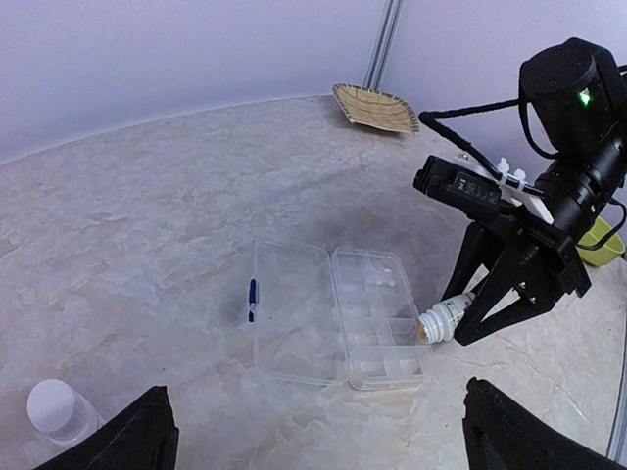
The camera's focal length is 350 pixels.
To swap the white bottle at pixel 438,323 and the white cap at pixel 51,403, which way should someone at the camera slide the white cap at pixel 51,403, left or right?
Right.

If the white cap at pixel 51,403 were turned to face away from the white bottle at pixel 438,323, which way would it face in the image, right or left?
Left.

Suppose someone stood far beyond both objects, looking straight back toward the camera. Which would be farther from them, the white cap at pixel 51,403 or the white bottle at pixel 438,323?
The white cap.

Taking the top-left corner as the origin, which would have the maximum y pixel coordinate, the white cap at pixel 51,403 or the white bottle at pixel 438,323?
The white cap.

